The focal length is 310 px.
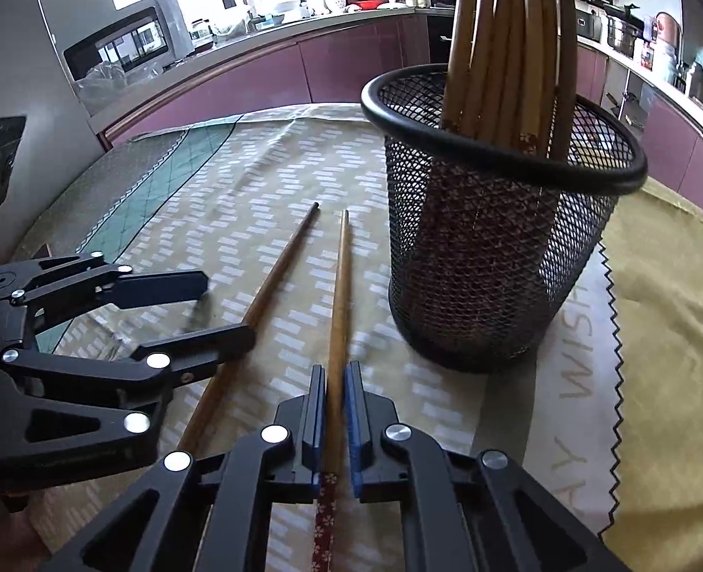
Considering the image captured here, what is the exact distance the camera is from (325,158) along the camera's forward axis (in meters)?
0.24

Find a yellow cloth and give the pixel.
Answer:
(677, 312)

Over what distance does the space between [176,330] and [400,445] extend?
13.7cm

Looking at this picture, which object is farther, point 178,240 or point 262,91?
point 262,91

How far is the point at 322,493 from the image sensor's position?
0.09m

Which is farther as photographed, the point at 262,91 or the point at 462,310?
the point at 262,91

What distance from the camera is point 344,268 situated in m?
0.16

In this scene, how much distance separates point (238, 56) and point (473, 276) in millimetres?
907

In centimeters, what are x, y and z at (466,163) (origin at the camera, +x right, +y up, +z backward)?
(2.3, 2.4, -5.5)

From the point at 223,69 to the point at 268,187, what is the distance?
69.0 cm

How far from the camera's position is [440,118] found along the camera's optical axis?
0.345 feet

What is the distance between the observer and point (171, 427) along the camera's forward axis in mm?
119

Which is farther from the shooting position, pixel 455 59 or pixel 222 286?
pixel 222 286

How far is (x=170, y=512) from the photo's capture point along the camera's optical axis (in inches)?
1.73

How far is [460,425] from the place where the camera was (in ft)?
0.35

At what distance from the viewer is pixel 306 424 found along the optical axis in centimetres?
8.3

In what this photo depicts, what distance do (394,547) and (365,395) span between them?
61 millimetres

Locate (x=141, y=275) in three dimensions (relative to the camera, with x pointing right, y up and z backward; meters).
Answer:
(-0.105, 0.006, -0.132)
